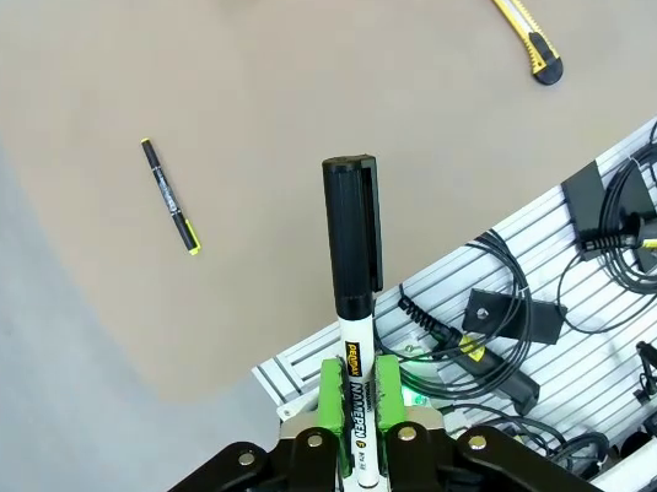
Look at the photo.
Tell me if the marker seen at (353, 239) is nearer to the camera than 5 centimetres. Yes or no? No
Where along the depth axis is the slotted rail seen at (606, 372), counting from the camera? 60.0 centimetres
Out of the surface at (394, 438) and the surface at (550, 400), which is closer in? The surface at (394, 438)
